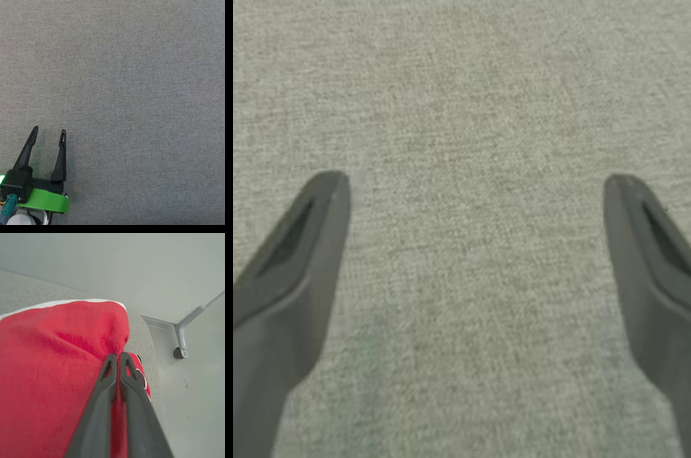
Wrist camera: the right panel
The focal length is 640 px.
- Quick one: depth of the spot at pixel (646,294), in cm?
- Close to 8.6 centimeters.
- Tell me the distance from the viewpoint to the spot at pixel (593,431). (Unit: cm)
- Close to 12.2 centimeters.
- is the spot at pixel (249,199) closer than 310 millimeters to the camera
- yes
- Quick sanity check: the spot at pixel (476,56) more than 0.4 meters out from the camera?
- no
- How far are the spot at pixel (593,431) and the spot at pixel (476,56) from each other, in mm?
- roughly 111 millimeters
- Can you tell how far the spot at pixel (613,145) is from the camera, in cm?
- About 16.5 centimeters.
